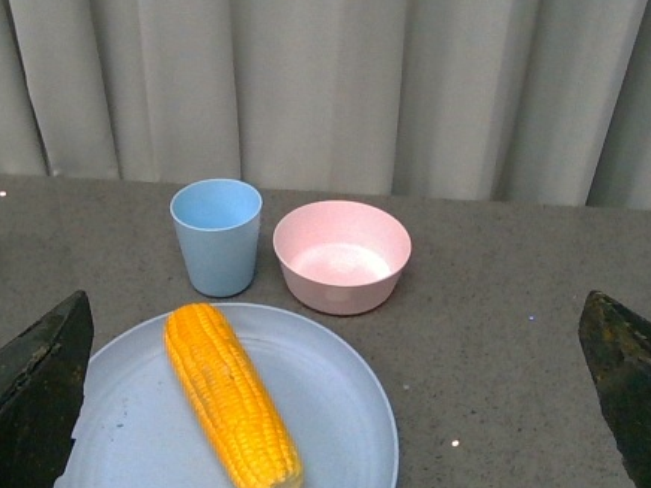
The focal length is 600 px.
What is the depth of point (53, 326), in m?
0.087
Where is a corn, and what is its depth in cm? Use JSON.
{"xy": [229, 400], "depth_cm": 37.2}
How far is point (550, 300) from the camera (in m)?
0.519
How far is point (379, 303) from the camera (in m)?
0.515
